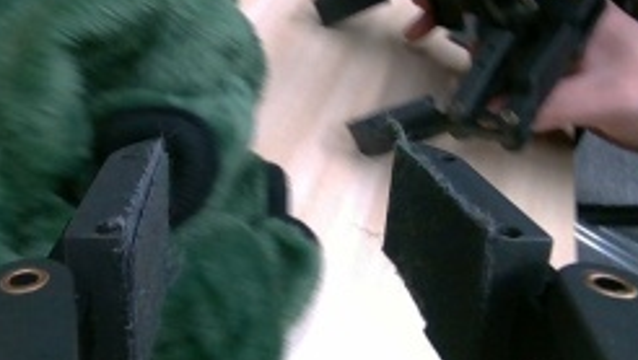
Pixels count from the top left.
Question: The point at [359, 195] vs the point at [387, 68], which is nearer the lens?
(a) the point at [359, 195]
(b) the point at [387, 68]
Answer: a

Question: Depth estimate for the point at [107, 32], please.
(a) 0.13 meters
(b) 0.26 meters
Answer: a

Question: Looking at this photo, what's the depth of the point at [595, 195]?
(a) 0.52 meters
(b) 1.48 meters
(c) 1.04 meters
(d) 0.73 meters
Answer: b

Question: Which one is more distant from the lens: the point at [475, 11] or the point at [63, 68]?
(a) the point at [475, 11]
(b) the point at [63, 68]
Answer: a

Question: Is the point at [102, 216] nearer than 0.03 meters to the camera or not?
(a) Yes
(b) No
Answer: b

